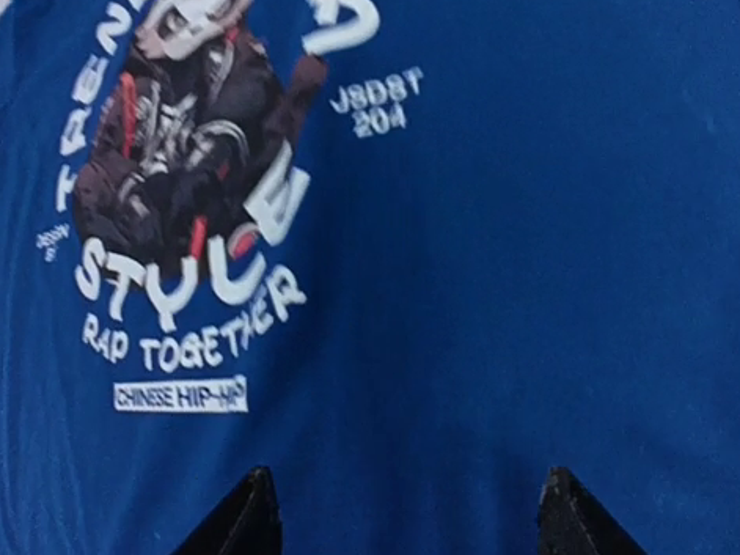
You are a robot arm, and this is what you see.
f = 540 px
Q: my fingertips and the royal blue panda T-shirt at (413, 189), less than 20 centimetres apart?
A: yes
